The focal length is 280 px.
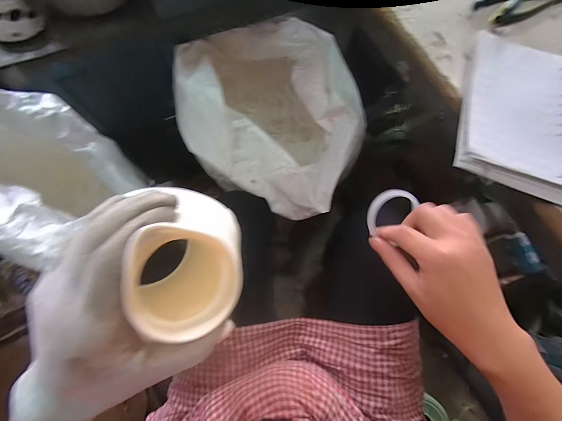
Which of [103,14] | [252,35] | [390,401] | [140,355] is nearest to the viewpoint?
[140,355]

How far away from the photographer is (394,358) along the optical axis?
398 mm

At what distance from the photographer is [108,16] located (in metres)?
0.455

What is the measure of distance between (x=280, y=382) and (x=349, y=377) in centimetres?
10.9

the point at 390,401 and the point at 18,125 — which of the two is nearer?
the point at 390,401

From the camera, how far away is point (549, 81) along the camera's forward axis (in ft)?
1.273

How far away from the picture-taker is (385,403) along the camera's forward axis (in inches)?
15.52

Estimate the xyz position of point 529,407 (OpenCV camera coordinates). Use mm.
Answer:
(207, 165, 236)

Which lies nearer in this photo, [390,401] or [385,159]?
[390,401]

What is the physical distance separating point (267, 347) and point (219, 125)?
0.355m

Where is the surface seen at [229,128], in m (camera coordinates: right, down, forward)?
(-0.082, -0.131, 0.451)

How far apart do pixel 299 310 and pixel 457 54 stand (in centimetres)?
70.8

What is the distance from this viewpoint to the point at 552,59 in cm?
39.7

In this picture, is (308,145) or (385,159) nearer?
(308,145)

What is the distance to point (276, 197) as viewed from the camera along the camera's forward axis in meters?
0.511

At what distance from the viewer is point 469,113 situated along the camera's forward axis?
358mm

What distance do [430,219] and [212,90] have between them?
0.358m

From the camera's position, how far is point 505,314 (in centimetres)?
24.1

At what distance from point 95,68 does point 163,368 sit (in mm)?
532

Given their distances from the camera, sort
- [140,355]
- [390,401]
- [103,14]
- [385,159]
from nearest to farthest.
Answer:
1. [140,355]
2. [390,401]
3. [103,14]
4. [385,159]

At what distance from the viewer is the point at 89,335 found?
0.518 feet

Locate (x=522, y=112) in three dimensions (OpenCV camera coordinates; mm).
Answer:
(314, -128, 368)

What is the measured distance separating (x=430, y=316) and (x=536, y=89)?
1.172 feet
